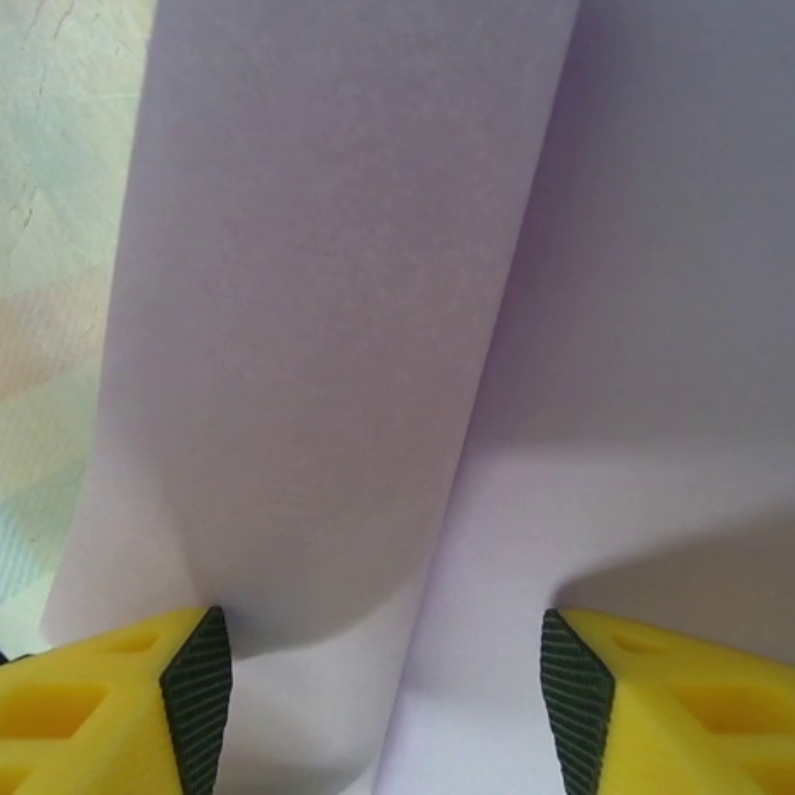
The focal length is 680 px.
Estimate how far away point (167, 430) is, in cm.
9.2
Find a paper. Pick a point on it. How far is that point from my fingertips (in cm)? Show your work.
Where the fingertips would meet: at (388, 639), depth ≈ 9.3 cm
Paper: at (341, 127), depth ≈ 6.9 cm
Forward = object depth − fingertip depth = 6.9 − 9.3 = -2.4 cm
Right of the fingertips ≈ -0.5 cm
Down from the fingertips ≈ -6.2 cm
Total distance = √(forward² + right² + down²) = √((-2.4)² + (-0.5)² + (-6.2)²) = 6.7 cm
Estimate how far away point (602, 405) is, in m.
0.071
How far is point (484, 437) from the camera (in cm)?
8.5
